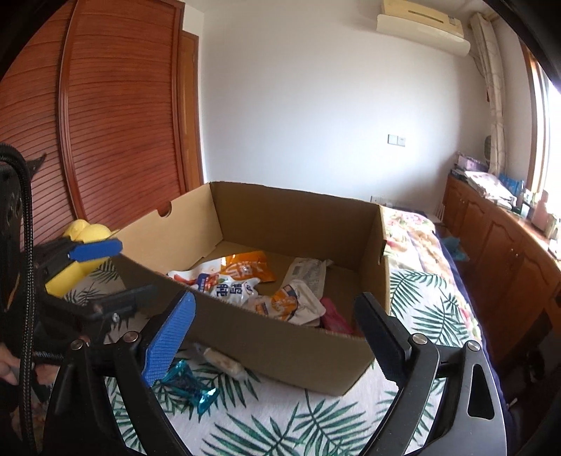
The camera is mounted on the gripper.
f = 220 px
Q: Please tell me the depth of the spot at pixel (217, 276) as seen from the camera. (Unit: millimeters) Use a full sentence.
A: The distance between the lens and the spot at pixel (217, 276) is 280 millimeters.
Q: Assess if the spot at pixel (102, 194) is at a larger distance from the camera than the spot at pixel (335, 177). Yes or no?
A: no
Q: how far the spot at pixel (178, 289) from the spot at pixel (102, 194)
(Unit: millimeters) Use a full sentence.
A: distance from the spot at pixel (178, 289) to the spot at pixel (102, 194) is roughly 852 millimeters
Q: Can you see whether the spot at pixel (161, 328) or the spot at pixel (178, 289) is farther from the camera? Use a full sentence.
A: From the camera's viewpoint, the farther of the spot at pixel (161, 328) and the spot at pixel (178, 289) is the spot at pixel (178, 289).
